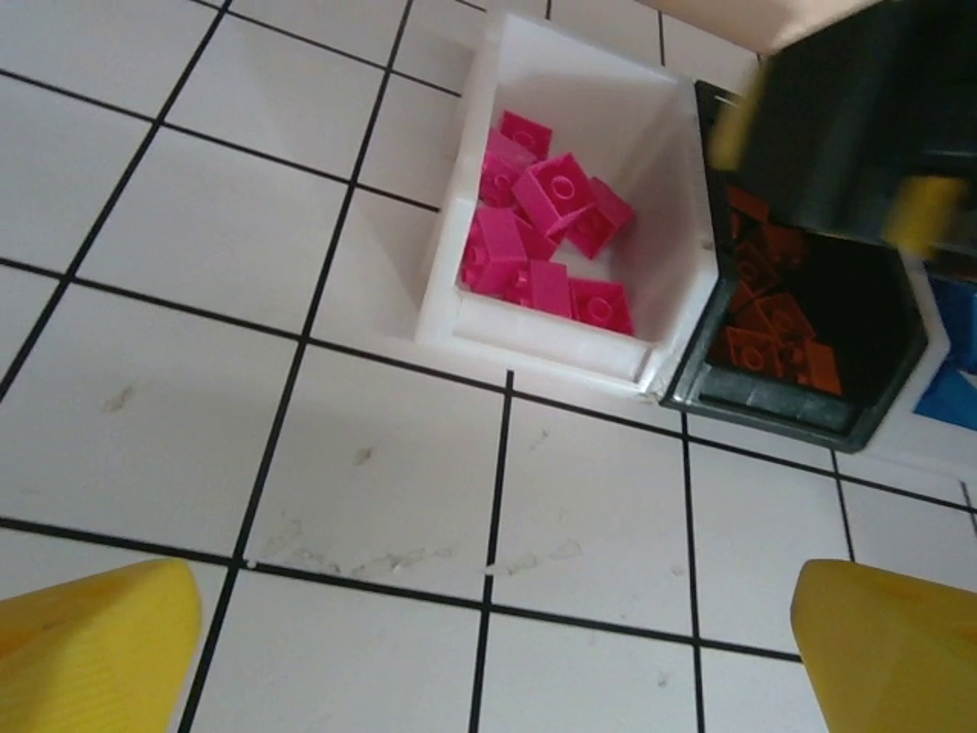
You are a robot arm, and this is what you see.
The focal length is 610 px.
- gripper opening for the magenta brick at 554,191: 1.5 in.
- depth reading for the small orange plastic brick at 751,350: 12.9 in.
